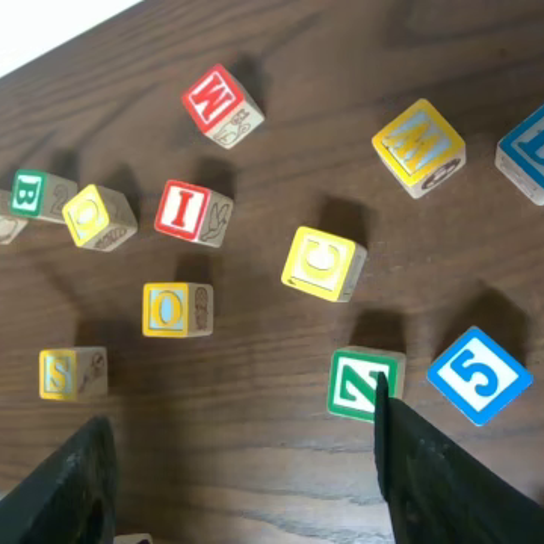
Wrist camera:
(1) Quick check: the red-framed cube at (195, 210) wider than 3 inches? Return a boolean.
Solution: false
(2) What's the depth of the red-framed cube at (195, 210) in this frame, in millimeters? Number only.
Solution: 270
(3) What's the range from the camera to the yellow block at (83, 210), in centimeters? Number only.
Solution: 30.3
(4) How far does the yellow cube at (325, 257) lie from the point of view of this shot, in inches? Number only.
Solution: 9.3
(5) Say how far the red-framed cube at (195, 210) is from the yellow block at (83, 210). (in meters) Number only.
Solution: 0.079
